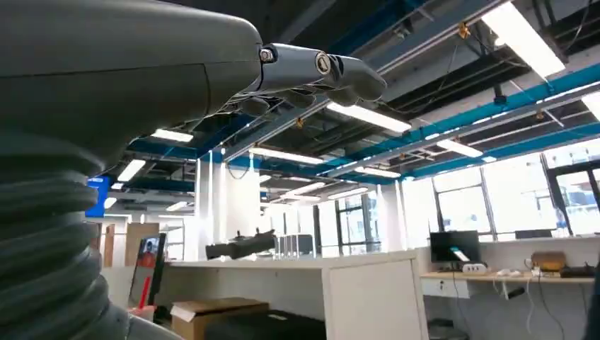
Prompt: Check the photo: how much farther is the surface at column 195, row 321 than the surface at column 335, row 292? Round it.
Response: 32 cm

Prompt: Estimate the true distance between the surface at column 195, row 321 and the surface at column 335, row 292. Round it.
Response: 49 cm

